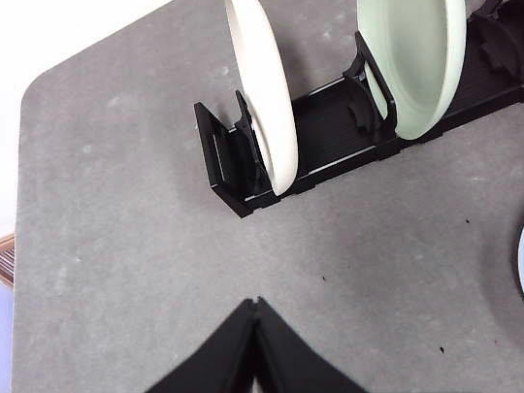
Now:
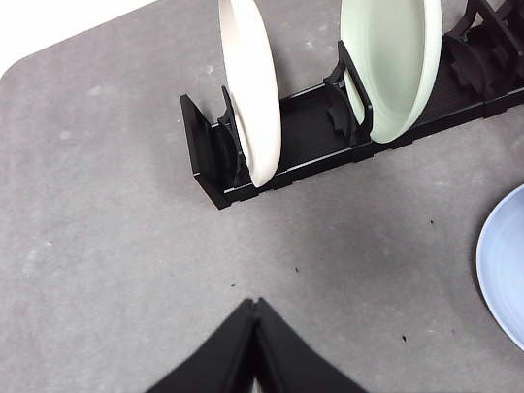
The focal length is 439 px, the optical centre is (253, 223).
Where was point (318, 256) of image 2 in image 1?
[346, 263]
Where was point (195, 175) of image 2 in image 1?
[212, 186]
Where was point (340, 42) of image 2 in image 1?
[357, 32]
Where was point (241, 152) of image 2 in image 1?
[258, 158]
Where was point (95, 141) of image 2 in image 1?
[116, 153]
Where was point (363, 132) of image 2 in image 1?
[387, 127]
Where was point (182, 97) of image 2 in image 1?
[196, 105]
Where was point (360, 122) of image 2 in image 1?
[384, 117]
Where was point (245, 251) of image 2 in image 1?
[270, 261]
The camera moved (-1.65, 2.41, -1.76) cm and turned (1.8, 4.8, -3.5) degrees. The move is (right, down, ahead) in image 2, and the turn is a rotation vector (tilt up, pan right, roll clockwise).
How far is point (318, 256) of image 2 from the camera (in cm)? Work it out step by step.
Same point in image 1: (346, 263)
Lens distortion: small
Without the rotation = (346, 263) rotated by (-1.8, -4.8, 3.5) degrees = (305, 281)
Parallax in y = 281 − 256 = 25 px
Pixels from centre = 281 − 223 = 58 px
Depth = (focal length × move down − pixels from centre × move ahead) ÷ parallax = (439 × 2.41 − 58 × (-1.76)) ÷ 25 = (1057.99 − (-102.08)) ÷ 25 = 1160.07 ÷ 25 = 46.4 cm
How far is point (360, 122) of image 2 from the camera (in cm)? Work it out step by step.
Same point in image 1: (384, 117)
Lens distortion: small
Without the rotation = (384, 117) rotated by (-1.8, -4.8, 3.5) degrees = (350, 140)
Parallax in y = 140 − 122 = 18 px
Pixels from centre = 140 − 223 = -83 px
Depth = (focal length × move down − pixels from centre × move ahead) ÷ parallax = (439 × 2.41 − (-83) × (-1.76)) ÷ 18 = (1057.99 − 146.08) ÷ 18 = 911.91 ÷ 18 = 50.7 cm
